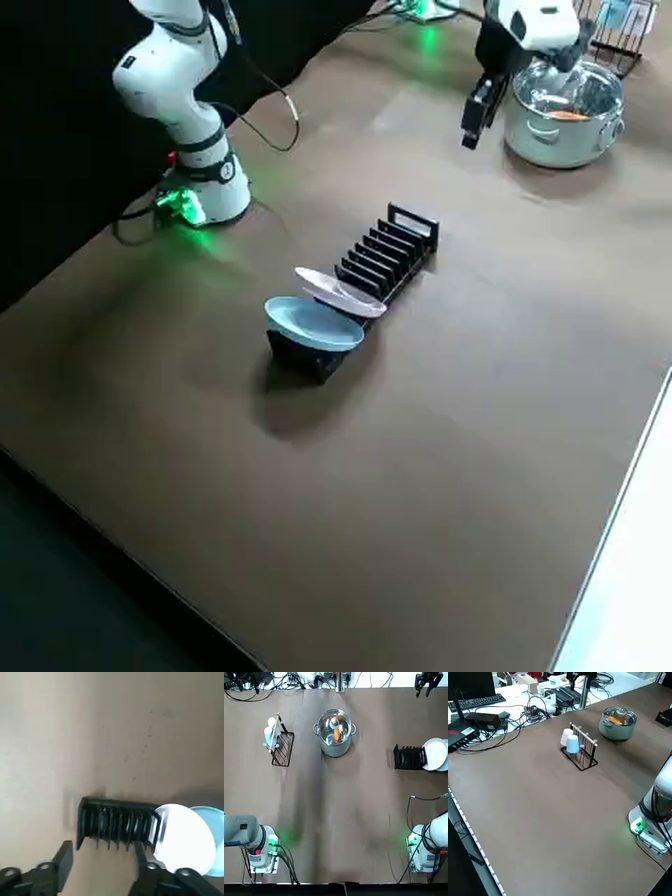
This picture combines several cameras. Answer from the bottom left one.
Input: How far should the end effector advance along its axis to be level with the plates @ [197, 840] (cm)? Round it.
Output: 28 centimeters.
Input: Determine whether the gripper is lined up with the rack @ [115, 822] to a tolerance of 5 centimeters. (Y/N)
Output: N.
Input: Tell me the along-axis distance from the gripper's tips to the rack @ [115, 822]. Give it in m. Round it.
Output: 0.32 meters.
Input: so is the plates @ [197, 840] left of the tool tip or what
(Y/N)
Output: N.
